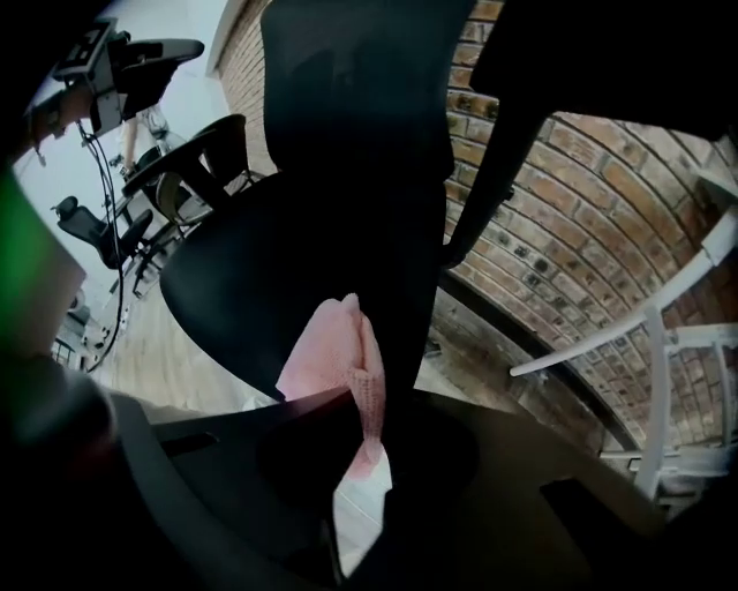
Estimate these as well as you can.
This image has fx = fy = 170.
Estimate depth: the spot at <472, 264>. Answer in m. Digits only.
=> 0.51
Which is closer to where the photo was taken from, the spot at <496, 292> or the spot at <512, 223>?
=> spot at <512, 223>
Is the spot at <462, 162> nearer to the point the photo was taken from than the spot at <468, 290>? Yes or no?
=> yes
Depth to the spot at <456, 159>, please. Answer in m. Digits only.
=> 0.35
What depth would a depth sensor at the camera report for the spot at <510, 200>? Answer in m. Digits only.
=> 0.32
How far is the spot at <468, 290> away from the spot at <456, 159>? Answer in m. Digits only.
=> 0.42
